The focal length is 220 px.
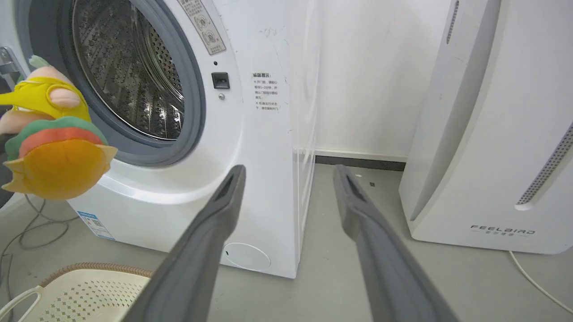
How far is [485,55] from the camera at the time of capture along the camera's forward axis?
1.170ft

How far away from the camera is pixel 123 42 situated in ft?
2.019

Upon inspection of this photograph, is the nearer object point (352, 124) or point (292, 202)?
point (292, 202)

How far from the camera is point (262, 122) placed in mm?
296

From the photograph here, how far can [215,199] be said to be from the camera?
3.44 inches

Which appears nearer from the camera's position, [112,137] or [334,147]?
[112,137]

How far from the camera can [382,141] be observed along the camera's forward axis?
823 millimetres

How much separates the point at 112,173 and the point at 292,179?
408 mm

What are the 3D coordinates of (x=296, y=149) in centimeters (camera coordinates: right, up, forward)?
(1.7, 1.4, 35.2)

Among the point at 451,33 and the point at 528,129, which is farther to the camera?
the point at 451,33

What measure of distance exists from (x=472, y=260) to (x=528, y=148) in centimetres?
34.0

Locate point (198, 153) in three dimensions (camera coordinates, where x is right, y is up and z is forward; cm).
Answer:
(-15.2, 0.9, 38.2)

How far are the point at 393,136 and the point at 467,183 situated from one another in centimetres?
36.9

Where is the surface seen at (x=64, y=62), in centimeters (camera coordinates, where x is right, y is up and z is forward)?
(-42.8, 18.4, 40.4)

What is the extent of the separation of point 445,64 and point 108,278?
837 millimetres

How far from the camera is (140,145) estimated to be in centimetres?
46.6

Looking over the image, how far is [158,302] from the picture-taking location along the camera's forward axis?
5.4 centimetres

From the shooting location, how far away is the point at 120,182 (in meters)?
0.477

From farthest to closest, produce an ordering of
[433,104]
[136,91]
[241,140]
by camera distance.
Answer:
[136,91], [433,104], [241,140]

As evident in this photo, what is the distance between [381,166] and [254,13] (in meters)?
0.798

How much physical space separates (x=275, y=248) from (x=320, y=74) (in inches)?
21.93

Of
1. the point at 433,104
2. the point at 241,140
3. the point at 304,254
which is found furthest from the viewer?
the point at 304,254

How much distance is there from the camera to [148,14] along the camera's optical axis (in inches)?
10.34
